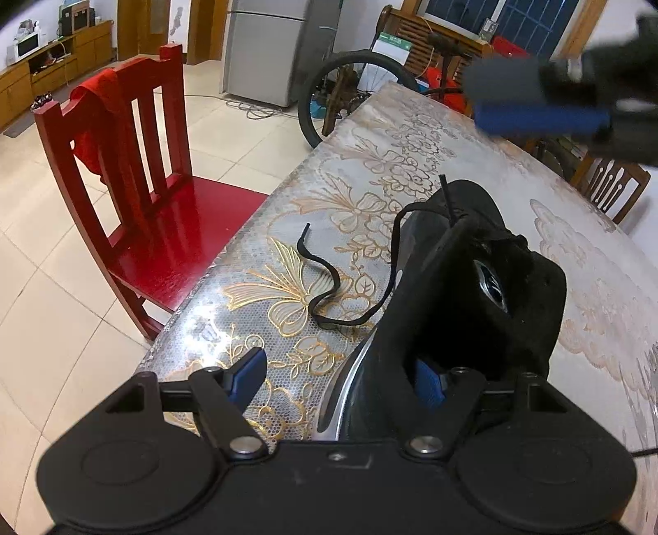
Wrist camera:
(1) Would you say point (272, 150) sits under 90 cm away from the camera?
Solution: No
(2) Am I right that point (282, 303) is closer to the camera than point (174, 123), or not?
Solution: Yes
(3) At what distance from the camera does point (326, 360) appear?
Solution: About 20.5 cm
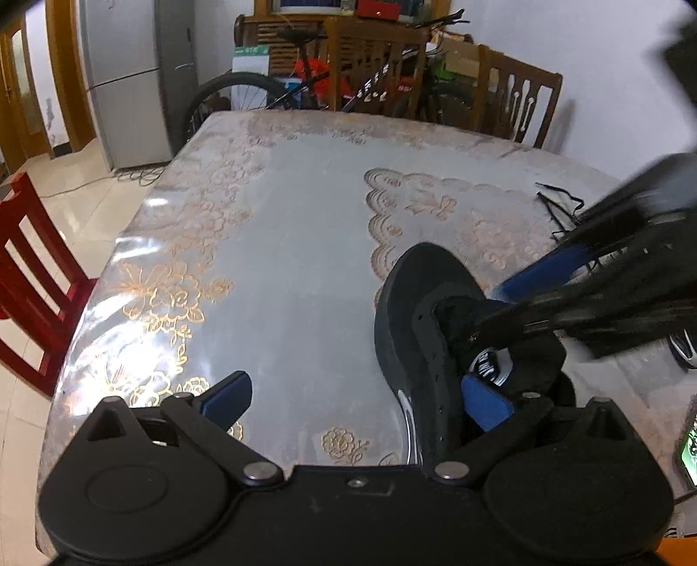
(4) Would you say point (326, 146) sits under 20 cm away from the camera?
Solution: No
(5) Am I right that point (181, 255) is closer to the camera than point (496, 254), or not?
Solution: Yes
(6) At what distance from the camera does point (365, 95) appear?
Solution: About 125.0 cm
